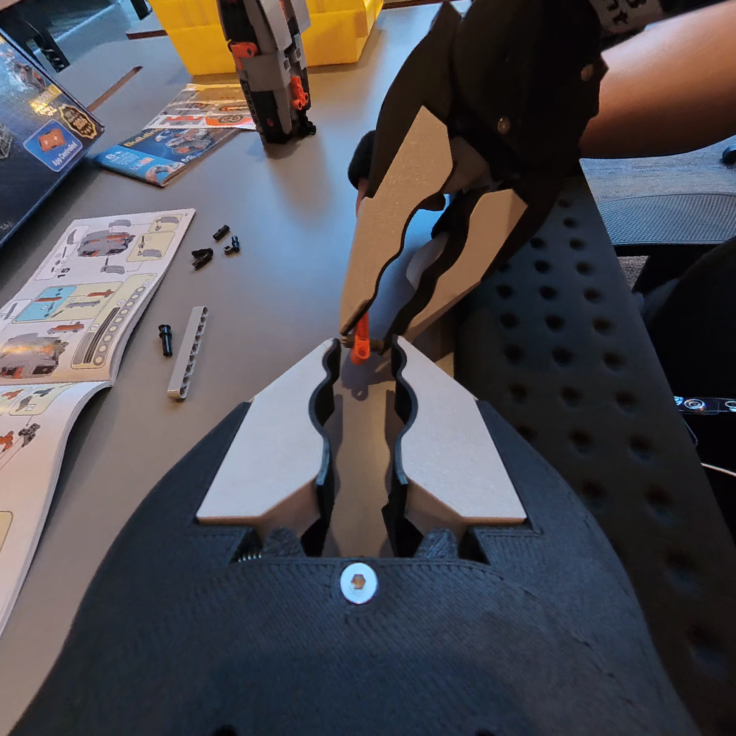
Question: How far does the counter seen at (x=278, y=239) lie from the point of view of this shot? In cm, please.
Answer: 26 centimeters

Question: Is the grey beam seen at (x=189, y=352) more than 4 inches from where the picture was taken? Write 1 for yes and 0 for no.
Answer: 1

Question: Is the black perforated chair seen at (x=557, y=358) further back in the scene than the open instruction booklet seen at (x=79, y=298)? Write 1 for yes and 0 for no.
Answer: 0

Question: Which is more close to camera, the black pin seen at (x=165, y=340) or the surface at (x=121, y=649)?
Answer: The surface at (x=121, y=649)

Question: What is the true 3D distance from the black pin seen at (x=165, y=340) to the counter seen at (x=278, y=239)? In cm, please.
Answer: 12 centimeters

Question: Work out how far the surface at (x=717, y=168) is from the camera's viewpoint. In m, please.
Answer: 1.31 meters

